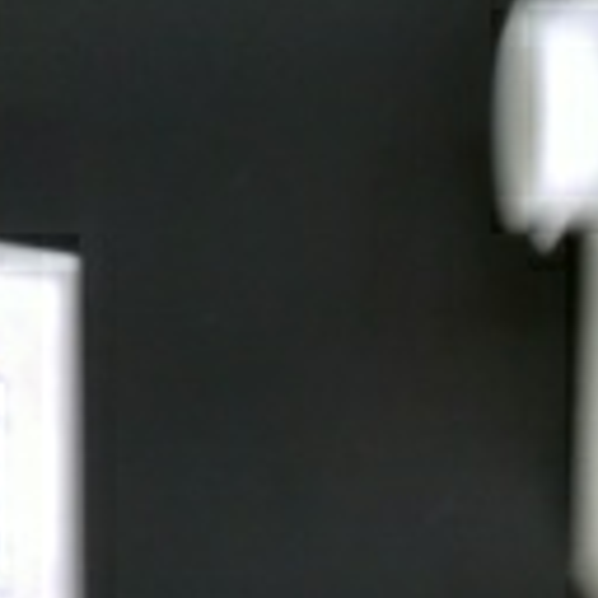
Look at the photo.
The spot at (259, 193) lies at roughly 15 cm from the camera.
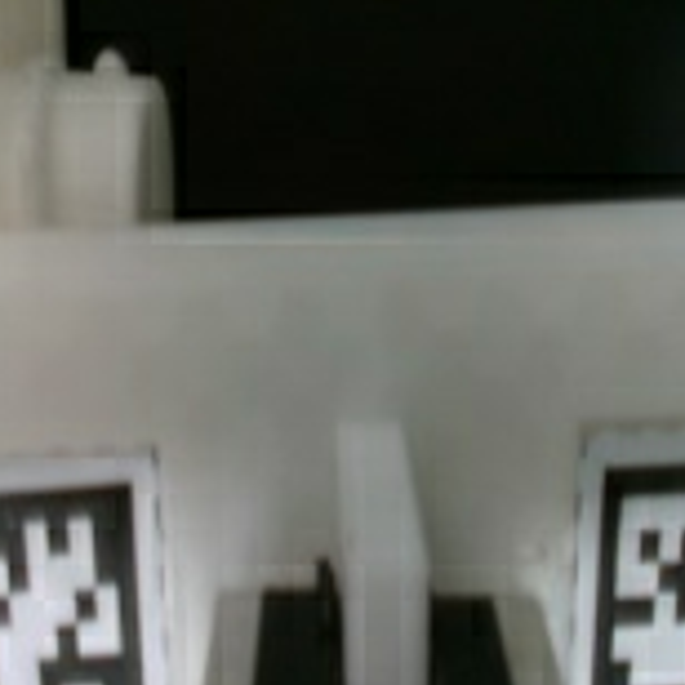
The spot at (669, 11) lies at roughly 13 cm from the camera.
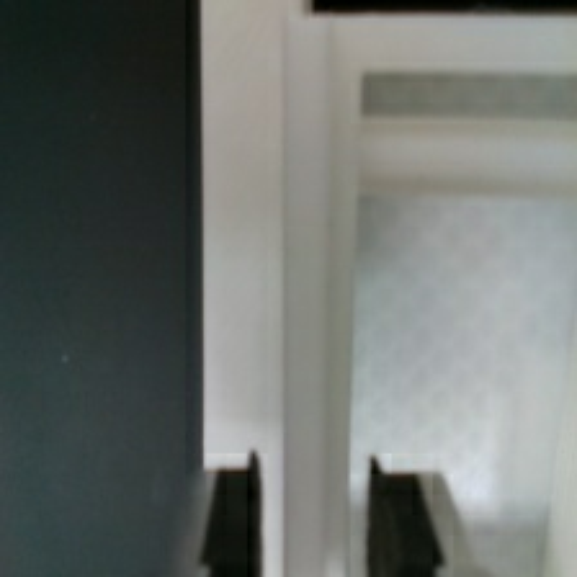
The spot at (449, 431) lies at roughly 12 cm from the camera.
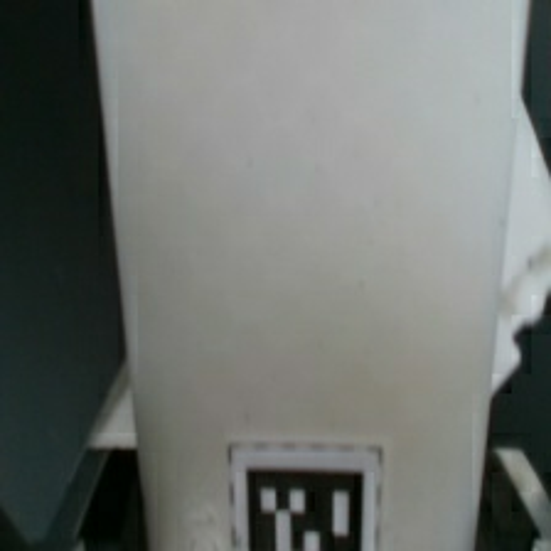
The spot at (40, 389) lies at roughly 26 cm from the camera.
